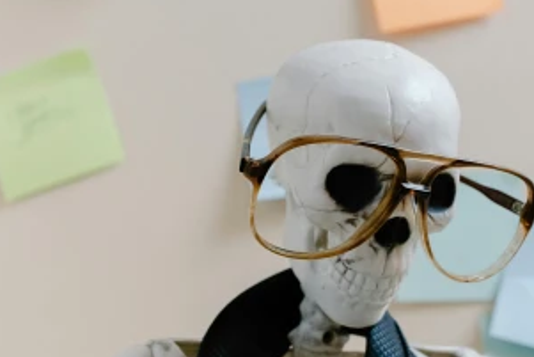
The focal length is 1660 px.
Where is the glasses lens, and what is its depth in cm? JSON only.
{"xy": [323, 196], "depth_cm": 75.6}
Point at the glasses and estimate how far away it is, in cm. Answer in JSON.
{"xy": [371, 199], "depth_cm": 75.2}
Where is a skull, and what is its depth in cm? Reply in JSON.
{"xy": [352, 173], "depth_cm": 75.1}
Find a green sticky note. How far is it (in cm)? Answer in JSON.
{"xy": [48, 125], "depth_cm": 97.4}
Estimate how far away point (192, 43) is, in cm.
97.8
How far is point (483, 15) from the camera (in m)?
0.970
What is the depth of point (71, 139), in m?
0.972
